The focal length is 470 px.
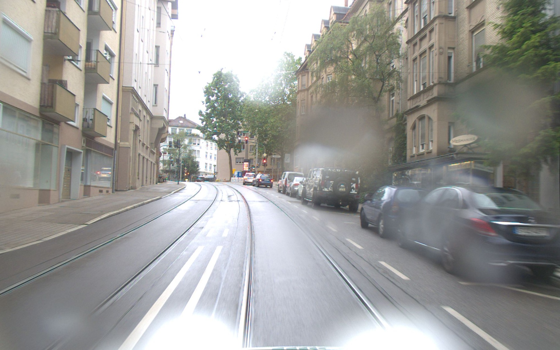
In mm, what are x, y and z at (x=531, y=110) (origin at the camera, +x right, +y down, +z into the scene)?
(7684, -1829, 14653)

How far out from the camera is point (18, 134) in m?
15.6

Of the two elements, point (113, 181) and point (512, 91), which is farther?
point (113, 181)

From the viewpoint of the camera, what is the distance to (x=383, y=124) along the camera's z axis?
35.9 meters

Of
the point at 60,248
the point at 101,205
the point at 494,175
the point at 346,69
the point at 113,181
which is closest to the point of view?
the point at 60,248

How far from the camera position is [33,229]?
12534mm

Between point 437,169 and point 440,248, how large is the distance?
16014 mm

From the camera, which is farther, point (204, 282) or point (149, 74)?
point (149, 74)

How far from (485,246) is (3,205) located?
46.1 feet

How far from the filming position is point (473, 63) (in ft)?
76.5

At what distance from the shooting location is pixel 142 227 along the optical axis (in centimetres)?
1280

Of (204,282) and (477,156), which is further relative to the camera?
(477,156)

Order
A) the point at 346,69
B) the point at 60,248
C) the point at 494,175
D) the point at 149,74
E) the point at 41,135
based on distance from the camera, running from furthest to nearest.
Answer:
1. the point at 149,74
2. the point at 346,69
3. the point at 494,175
4. the point at 41,135
5. the point at 60,248

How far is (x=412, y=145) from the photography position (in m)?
28.1

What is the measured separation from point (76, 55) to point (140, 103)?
610 inches

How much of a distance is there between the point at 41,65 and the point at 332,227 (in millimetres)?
12143

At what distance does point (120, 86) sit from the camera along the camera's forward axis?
102 feet

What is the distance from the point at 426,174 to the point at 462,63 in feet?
18.8

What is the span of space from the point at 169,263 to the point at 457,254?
4831 mm

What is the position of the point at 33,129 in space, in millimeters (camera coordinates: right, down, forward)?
(-9141, -1499, 17125)

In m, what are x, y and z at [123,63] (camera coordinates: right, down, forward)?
(-10.68, -6.88, 31.18)

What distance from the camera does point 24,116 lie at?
54.2 feet

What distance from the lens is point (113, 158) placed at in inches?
1080
